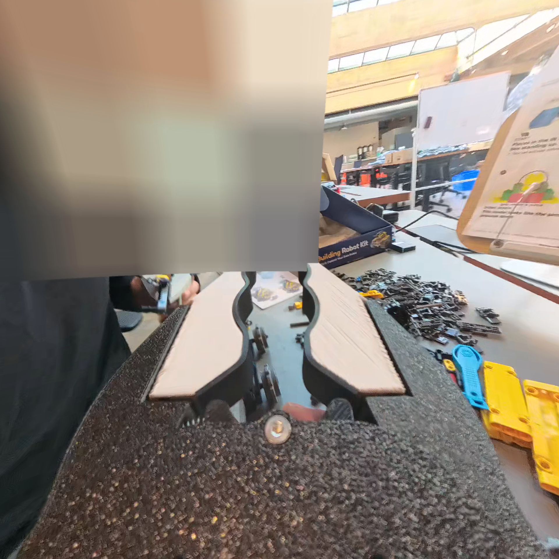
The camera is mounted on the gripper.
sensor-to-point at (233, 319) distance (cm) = 9
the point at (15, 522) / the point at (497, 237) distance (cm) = 62
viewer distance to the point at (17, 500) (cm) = 21
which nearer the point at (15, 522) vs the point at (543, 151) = point at (15, 522)
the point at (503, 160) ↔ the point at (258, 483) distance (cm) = 53
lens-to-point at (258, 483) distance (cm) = 4
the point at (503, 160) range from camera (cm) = 36
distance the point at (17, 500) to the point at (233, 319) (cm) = 31
